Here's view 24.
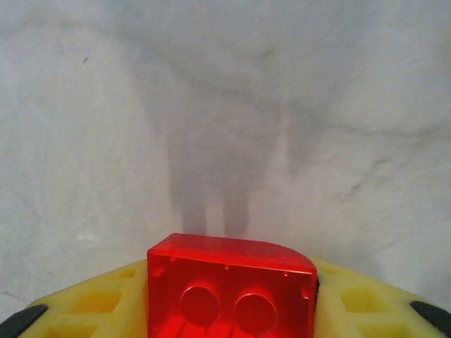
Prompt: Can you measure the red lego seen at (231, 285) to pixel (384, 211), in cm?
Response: 6.3

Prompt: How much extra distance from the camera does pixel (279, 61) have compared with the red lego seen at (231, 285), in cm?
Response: 2.5

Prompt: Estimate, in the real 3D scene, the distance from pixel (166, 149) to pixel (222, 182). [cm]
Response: 2.5

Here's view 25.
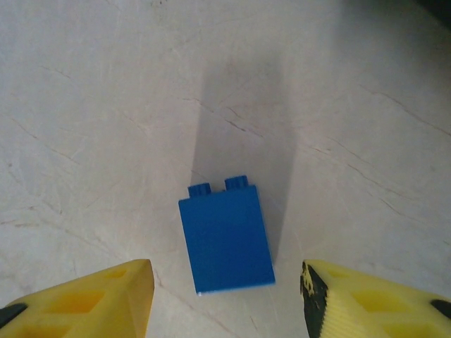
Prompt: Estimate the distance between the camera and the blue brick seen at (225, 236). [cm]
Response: 10.7

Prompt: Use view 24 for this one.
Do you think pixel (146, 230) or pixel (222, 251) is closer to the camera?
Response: pixel (222, 251)

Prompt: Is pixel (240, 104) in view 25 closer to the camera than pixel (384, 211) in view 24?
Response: No

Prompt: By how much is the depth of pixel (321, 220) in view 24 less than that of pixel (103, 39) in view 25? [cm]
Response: 3.1

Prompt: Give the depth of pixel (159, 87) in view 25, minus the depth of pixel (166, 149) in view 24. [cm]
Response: 2.1

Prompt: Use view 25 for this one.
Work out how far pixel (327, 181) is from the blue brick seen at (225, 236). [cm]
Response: 4.8

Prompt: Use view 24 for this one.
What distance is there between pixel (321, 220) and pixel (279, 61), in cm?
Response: 6.1

